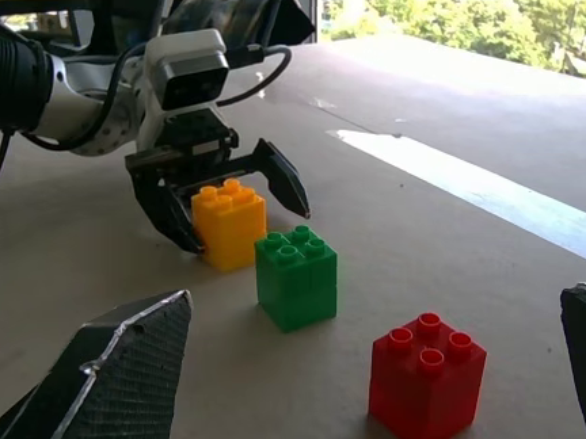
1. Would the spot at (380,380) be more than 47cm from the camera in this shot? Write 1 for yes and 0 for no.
0
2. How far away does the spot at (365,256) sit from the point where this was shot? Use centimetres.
32.5cm
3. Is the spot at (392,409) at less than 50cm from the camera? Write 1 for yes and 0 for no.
1
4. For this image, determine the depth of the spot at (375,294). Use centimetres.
29.1cm
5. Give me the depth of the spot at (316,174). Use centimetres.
43.9cm
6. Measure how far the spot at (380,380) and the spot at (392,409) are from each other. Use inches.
0.5in
